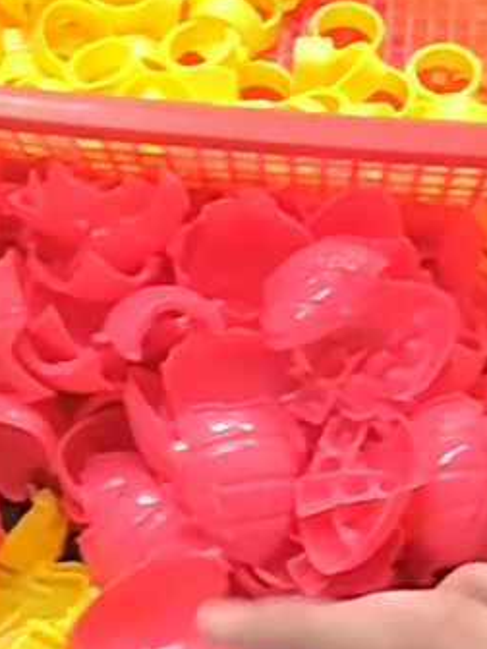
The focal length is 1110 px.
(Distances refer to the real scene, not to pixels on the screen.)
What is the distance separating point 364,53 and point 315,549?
173 millimetres

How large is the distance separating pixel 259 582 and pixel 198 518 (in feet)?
0.081

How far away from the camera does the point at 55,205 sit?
343 millimetres

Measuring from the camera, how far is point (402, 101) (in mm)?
387

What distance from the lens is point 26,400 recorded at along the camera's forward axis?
1.081ft

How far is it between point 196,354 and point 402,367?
61mm

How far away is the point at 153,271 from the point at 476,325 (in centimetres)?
11.2

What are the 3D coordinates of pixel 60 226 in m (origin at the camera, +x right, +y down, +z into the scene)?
(-0.057, -0.031, 0.346)

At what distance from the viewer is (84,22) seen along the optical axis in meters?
0.382

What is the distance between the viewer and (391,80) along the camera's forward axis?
385 mm

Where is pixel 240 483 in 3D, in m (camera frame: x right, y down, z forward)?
(-0.001, 0.045, 0.313)

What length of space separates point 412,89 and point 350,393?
12.2 centimetres

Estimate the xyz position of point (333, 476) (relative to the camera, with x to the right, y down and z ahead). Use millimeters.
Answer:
(25, 43, 312)

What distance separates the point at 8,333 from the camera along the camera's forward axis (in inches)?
12.89

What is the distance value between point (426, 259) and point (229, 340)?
104 mm

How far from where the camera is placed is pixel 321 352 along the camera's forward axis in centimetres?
32.6

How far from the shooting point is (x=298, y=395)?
32.5 centimetres

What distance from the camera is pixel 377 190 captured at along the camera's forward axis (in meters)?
0.354
